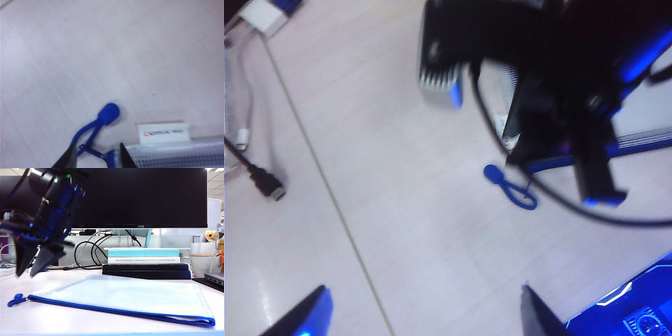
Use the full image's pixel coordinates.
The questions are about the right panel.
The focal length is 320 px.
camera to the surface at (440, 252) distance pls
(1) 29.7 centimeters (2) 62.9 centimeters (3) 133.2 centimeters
1
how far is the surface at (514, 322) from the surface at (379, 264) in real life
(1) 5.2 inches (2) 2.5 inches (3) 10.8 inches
1
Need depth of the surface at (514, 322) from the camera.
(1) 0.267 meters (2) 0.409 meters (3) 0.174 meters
1
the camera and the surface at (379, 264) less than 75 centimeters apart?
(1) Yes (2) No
1
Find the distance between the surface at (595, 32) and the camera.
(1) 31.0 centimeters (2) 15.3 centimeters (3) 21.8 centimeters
2
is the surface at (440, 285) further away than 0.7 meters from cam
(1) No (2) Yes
1
